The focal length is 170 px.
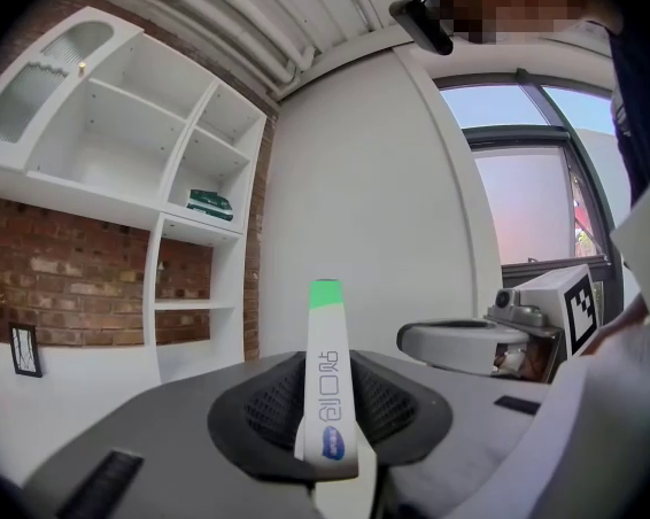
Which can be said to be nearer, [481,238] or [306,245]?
[481,238]

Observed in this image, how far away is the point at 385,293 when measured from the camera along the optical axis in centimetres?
65.1

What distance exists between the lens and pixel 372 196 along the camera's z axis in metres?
0.737

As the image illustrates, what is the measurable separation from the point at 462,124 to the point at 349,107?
0.787m

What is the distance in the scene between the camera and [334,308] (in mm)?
111

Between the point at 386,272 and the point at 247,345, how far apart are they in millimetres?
872

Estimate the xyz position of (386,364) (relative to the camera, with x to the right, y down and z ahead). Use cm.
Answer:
(3.2, 5.4, 7.9)

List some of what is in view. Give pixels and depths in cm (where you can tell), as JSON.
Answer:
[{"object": "white wall", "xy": [360, 199], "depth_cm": 76.9}, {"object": "window", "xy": [531, 199]}, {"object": "box", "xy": [327, 370], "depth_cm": 8.6}]

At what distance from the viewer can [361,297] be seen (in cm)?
69.9

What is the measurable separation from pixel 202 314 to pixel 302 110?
1568 mm

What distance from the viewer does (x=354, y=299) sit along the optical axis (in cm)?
71.4

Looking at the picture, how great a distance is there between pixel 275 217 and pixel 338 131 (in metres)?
0.658

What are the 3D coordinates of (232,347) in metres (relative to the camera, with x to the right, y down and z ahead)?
(-0.345, 0.327, 0.560)

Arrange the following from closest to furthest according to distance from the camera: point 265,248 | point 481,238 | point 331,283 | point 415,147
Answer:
point 331,283 < point 481,238 < point 415,147 < point 265,248

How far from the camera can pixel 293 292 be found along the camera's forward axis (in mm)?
889

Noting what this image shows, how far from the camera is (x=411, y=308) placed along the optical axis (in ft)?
1.939

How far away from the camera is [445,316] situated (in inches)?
20.69

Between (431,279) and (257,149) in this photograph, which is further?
(257,149)
